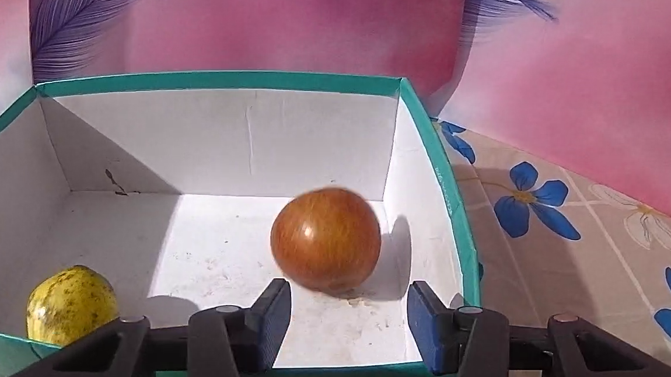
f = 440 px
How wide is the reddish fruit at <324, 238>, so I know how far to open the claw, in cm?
Approximately 6.6 cm
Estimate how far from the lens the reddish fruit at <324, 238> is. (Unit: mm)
Approximately 239 mm
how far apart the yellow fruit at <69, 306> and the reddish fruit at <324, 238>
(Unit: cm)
Approximately 14.5 cm
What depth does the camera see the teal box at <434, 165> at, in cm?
Approximately 22.4 cm
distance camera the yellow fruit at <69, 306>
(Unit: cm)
Approximately 18.6 cm
